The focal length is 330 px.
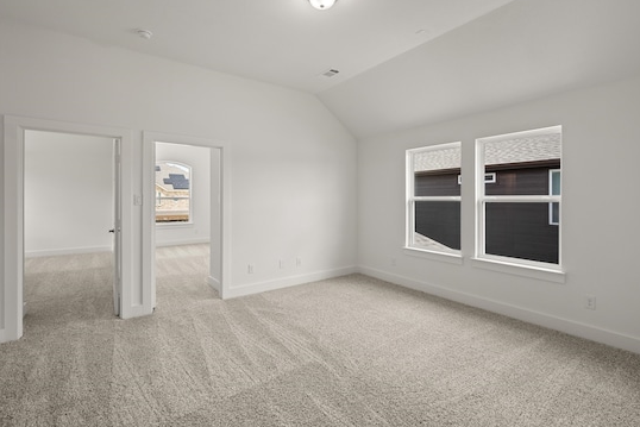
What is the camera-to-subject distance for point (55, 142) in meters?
7.15

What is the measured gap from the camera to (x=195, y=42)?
3263 mm

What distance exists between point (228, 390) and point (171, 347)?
916 mm

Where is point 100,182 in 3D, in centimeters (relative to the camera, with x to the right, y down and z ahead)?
(-514, -73, 769)

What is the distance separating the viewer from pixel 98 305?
3966mm

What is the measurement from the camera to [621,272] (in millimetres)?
2895

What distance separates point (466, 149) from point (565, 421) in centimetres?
288

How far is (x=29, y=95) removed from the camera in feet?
9.85

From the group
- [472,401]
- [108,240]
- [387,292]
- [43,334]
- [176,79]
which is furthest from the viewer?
[108,240]

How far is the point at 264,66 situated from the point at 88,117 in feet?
6.35

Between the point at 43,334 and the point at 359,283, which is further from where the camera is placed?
the point at 359,283

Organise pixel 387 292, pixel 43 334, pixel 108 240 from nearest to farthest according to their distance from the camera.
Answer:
pixel 43 334 → pixel 387 292 → pixel 108 240

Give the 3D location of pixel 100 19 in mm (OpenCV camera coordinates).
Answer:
(-1947, -1721, 2863)

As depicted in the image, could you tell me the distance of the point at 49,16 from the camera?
2812mm

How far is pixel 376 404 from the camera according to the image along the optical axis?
2.12m

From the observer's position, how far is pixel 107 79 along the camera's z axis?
336 centimetres

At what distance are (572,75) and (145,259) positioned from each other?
4605 mm

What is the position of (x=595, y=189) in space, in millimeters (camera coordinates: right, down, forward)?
(2519, -221, 3009)

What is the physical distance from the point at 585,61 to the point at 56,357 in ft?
16.5

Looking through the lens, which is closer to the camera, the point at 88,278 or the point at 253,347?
the point at 253,347

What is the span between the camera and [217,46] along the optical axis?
11.0ft

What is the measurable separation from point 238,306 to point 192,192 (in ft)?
20.1
